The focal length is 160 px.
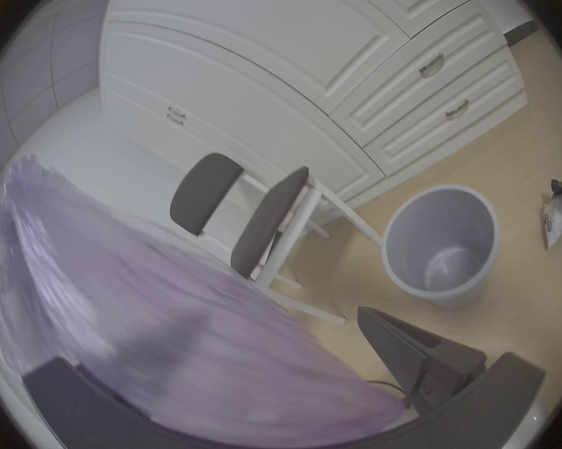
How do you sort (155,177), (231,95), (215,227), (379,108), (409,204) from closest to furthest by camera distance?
(409,204) < (379,108) < (231,95) < (155,177) < (215,227)

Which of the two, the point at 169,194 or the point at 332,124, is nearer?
the point at 332,124

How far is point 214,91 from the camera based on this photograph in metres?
0.53

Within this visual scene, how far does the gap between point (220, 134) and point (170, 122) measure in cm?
31.7

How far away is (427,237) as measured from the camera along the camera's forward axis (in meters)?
0.33

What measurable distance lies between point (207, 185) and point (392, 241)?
715 mm

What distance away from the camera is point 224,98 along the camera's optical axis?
55.0cm

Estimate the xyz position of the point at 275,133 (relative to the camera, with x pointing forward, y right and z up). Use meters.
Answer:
(0.636, -0.023, 0.385)

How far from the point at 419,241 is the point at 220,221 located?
1175mm

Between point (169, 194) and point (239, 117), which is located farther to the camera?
point (169, 194)

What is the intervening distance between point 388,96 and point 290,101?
13.54 inches

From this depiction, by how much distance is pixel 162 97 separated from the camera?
56.3 centimetres

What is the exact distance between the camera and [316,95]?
1.556 ft

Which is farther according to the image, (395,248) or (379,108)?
(379,108)

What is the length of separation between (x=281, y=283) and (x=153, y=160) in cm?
121.9

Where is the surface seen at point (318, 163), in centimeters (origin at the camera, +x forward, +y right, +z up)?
(69.6, 16.6, 27.4)

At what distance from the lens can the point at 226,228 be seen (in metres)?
1.20

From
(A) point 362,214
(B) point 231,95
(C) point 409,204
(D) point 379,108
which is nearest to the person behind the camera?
(C) point 409,204

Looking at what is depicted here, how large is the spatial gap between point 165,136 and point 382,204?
3.989 feet

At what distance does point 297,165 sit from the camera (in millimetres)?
735

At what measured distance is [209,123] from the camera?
2.160ft

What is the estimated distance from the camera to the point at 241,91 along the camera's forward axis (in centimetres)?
51.6

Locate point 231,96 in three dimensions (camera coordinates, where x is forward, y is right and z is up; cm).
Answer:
(53.8, -19.5, 51.6)
